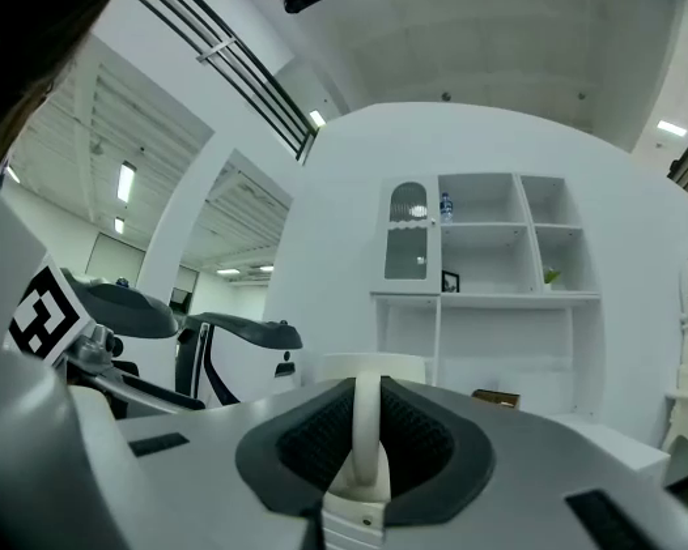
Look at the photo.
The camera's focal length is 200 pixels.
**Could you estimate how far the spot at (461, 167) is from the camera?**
Maybe 114 centimetres.

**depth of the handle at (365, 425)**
10 centimetres or so.

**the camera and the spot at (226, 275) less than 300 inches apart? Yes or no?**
yes

